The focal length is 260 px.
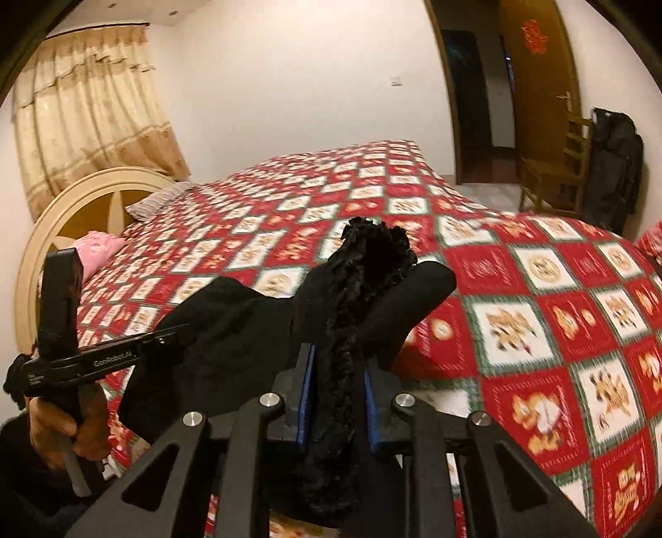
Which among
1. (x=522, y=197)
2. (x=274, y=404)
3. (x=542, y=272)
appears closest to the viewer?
(x=274, y=404)

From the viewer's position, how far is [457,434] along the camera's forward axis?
6.0 cm

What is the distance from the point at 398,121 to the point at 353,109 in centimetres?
40.5

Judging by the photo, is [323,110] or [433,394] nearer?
[433,394]

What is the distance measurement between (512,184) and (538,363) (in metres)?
2.748

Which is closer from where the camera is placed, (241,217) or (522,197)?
(241,217)

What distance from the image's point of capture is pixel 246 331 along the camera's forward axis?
244mm

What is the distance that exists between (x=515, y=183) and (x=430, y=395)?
2.890 m

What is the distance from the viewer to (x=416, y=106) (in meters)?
1.753

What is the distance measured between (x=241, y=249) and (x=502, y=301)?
0.484 metres

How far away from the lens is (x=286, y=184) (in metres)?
0.871

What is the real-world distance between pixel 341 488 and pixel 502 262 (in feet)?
1.023

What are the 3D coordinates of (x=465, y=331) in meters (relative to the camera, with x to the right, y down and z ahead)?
(0.123, 0.044, 0.213)

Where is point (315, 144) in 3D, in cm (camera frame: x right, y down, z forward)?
(-17.2, -128.4, 208.7)

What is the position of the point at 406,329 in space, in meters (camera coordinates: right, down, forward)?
(0.037, 0.023, 0.125)

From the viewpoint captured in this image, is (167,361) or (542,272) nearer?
(167,361)

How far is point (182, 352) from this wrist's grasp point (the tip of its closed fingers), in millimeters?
163

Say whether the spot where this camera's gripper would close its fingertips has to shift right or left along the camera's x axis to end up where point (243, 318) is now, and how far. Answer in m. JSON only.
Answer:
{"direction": "left", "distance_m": 0.096}

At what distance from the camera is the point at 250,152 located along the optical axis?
218.2cm

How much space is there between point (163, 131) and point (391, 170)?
216.5 cm

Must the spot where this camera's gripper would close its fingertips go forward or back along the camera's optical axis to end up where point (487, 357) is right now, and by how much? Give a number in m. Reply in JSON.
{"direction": "forward", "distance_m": 0.058}

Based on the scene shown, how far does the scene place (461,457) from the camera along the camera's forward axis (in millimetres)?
57

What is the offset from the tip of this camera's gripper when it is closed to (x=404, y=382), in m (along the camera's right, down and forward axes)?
(0.056, 0.043, 0.062)

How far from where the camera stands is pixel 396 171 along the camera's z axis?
2.298ft

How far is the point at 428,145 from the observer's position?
1964 mm

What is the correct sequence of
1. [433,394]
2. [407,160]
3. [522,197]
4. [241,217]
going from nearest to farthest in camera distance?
[433,394] → [241,217] → [407,160] → [522,197]

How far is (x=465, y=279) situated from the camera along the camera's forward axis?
26.5 cm
